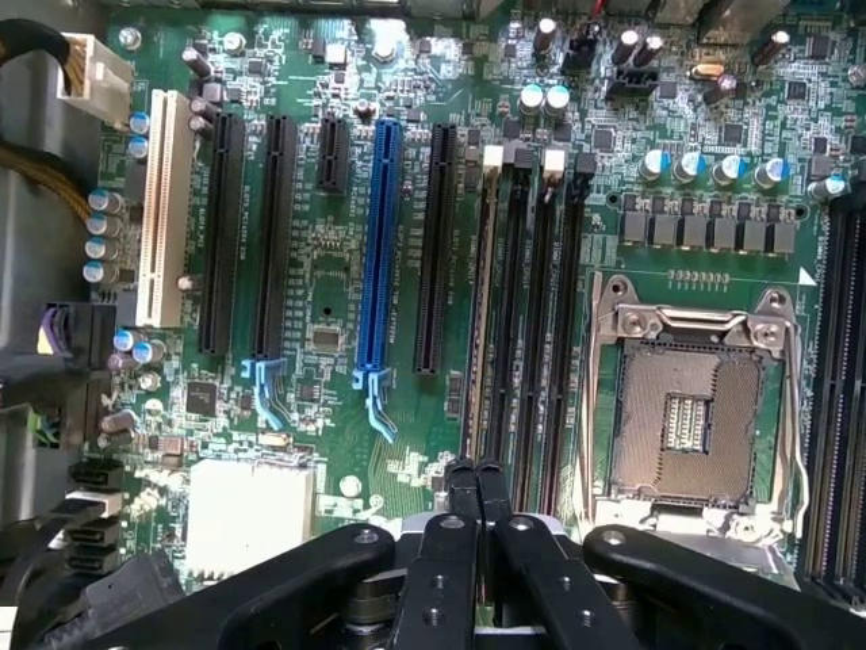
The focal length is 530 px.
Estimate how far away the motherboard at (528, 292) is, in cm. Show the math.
Physical size ≈ 27.2 cm
Opposite edges: (95, 298), (820, 288)
Size in the image = √((820 - 95)² + (298 - 288)²) = 725 px
Distance = focal length · physical size / size in the image = 530 · 27.2 / 725 = 19.9 cm
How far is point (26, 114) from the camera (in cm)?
18.5
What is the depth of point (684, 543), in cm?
18.5
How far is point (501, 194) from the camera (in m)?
0.19
